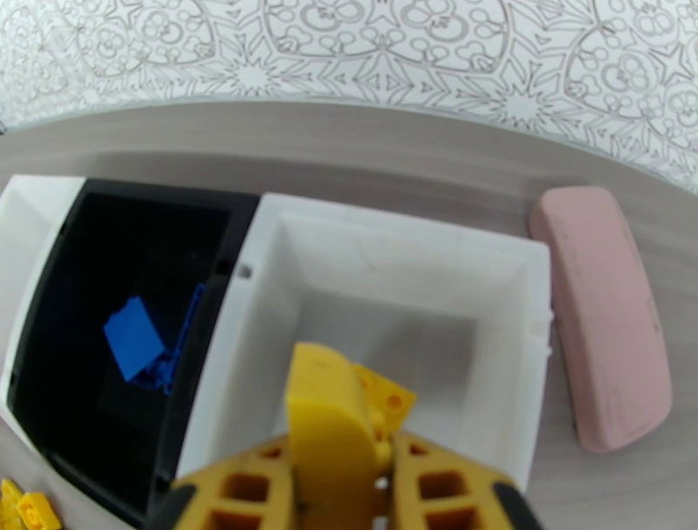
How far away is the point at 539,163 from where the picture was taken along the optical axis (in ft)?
0.81

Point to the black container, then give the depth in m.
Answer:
(104,242), 0.181 m

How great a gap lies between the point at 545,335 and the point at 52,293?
0.761 ft

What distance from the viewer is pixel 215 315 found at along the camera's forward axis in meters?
0.13

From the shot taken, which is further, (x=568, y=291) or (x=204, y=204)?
(x=568, y=291)

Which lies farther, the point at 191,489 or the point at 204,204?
the point at 204,204

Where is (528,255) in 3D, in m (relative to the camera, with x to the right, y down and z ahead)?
(0.071, -0.004, 0.132)

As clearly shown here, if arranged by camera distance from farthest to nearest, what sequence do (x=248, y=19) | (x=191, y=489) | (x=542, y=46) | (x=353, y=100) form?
(x=353, y=100) → (x=248, y=19) → (x=542, y=46) → (x=191, y=489)

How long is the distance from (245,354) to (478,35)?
0.861 ft

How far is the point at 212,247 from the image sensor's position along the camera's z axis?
0.18m

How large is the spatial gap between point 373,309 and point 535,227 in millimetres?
116

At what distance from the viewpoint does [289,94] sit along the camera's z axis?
317 mm

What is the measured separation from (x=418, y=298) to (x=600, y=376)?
0.372ft

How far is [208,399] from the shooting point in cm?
11.6

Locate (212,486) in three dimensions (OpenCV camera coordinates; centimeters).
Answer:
(-2.8, 4.6, 6.1)

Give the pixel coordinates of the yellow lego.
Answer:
(384,400)

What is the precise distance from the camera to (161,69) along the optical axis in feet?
0.98

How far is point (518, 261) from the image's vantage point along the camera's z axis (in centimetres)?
13.4

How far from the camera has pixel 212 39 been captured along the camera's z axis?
0.26 m
